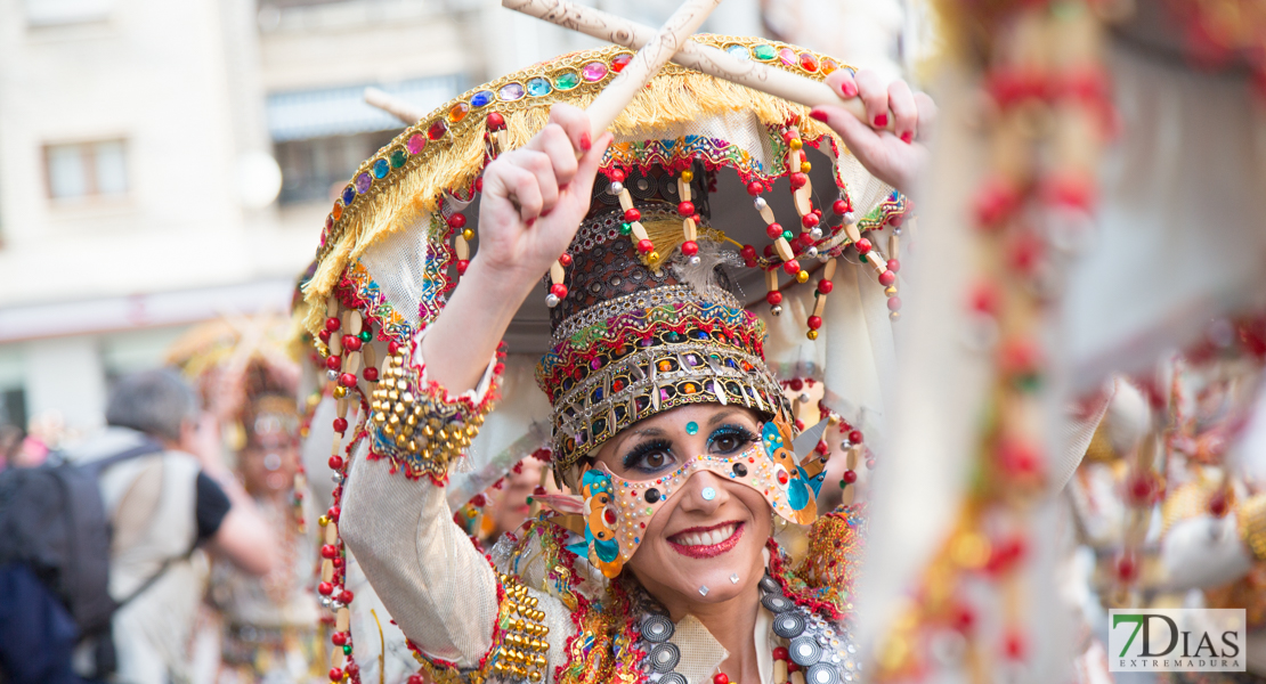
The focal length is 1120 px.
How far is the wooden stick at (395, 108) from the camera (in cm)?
260.2
